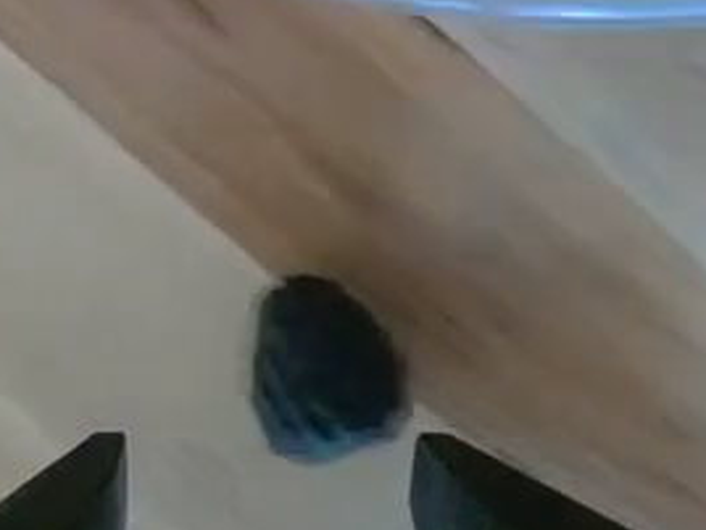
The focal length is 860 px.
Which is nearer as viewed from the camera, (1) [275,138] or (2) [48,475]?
(2) [48,475]

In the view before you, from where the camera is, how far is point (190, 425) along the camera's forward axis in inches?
5.54

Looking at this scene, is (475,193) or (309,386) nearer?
(309,386)

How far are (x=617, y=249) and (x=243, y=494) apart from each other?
0.072 metres

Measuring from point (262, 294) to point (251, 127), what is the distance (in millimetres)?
27

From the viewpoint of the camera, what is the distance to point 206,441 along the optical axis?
5.56 inches

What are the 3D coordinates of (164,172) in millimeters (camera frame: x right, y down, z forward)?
(-31, -15, 137)

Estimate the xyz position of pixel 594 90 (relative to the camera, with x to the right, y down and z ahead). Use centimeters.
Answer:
(3.6, -2.6, 14.0)

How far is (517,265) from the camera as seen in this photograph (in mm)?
142

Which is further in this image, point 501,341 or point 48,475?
point 501,341

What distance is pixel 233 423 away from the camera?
141mm

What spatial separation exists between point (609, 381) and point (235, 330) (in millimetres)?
61

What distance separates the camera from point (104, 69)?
5.32 inches

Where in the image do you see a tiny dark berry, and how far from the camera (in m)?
(322, 365), 0.119 m

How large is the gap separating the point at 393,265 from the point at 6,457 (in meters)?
0.074

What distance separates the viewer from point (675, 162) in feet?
0.467

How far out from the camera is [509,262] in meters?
0.142

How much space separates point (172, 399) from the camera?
14.0 cm
